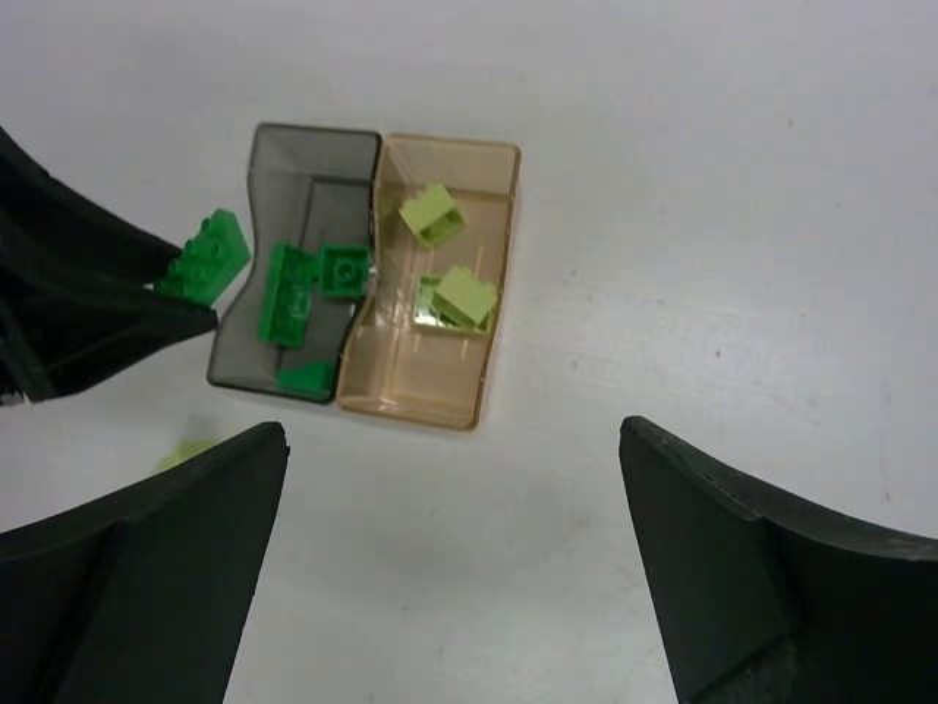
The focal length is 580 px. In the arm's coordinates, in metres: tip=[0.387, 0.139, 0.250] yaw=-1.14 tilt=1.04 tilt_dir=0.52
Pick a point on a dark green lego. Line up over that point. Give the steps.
Dark green lego: at (213, 257)
Going straight down, the gripper lands at: (516, 441)
Offset right in the image ≈ -0.146 m
Offset up in the image ≈ 0.094 m
Image right, in the arm's axes = (cos(yaw), sin(yaw)) = (cos(-1.14), sin(-1.14)) = (0.418, -0.909)
Image up, in the arm's axes = (-sin(yaw), cos(yaw)) = (0.909, 0.418)
Move = offset right × image right + offset up × image up = -0.146 × (0.418, -0.909) + 0.094 × (0.909, 0.418) = (0.024, 0.172) m
Goal = tip + move = (0.387, 0.139) + (0.024, 0.172) = (0.411, 0.311) m
Distance to move = √(0.024² + 0.172²) = 0.174 m
Lined up before the move (within 0.02 m)? 0.174 ≥ 0.02, so no
